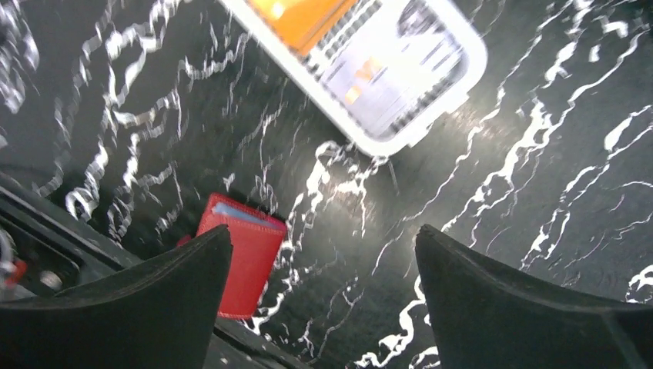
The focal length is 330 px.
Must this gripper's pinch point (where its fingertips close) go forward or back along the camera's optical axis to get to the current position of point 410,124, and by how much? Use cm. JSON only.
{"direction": "forward", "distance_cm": 9.7}

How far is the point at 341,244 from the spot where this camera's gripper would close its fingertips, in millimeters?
169

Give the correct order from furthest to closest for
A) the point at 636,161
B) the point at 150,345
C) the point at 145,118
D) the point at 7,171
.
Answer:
1. the point at 7,171
2. the point at 145,118
3. the point at 636,161
4. the point at 150,345

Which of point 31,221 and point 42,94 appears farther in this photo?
point 31,221

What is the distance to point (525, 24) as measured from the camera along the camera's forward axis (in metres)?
0.248

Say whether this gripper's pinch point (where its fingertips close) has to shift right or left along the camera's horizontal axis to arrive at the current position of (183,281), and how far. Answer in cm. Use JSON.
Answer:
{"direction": "left", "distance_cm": 4.0}

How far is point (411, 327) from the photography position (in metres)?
0.323

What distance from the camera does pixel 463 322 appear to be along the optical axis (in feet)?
0.319

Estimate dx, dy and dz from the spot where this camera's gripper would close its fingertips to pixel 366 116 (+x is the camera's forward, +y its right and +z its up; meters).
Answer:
(0.110, 0.032, 0.075)

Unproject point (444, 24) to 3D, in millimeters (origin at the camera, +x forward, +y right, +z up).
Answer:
(235, 83, 116)

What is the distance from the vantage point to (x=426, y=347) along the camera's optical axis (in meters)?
0.326

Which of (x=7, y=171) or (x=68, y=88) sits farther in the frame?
(x=7, y=171)

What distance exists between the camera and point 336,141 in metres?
0.291

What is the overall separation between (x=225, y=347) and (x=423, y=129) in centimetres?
31.3

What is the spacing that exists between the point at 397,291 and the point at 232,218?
168 millimetres

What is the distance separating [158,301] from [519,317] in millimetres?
84

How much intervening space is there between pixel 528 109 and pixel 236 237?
10.32 inches

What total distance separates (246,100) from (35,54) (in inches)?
8.45

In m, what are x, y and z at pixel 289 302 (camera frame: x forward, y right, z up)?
(0.337, -0.038, -0.116)

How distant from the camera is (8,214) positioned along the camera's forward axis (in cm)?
36.4

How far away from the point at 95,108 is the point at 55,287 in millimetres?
217

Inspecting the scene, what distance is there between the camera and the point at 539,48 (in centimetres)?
25.1

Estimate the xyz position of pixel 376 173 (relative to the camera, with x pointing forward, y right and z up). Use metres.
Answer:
(0.293, 0.044, 0.013)

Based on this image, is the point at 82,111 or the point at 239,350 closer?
the point at 82,111

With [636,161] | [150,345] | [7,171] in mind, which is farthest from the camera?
[7,171]

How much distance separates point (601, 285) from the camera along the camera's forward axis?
0.286m

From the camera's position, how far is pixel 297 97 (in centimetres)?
28.8
